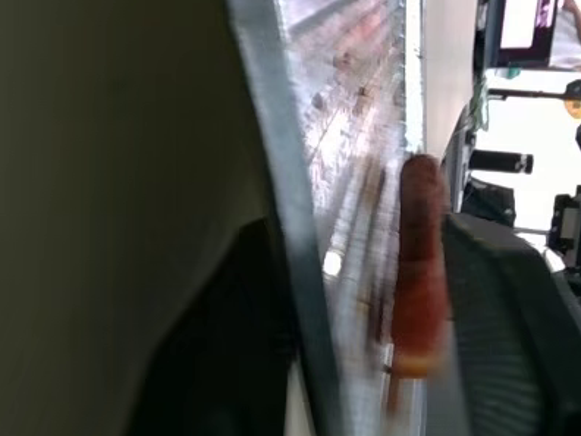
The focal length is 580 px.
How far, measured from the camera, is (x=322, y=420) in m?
0.078

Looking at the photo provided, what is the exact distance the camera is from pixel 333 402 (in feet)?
0.255

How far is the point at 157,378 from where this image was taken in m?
0.066

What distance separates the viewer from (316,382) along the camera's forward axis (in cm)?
7.5

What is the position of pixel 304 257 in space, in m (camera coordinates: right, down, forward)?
(0.002, 0.005, 0.070)

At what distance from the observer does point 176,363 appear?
0.217 ft

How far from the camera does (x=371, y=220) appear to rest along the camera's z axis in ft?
0.459

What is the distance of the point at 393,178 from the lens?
0.541 ft

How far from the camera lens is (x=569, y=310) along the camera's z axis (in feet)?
0.211

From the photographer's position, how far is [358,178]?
0.435ft

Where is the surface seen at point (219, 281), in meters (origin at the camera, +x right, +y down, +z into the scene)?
(-0.008, 0.008, 0.071)

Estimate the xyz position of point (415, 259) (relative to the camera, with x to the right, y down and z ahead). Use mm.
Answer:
(29, 10, 134)

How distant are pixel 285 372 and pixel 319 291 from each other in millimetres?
11

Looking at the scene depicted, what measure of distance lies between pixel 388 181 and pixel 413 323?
46mm

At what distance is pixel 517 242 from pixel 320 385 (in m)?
0.032
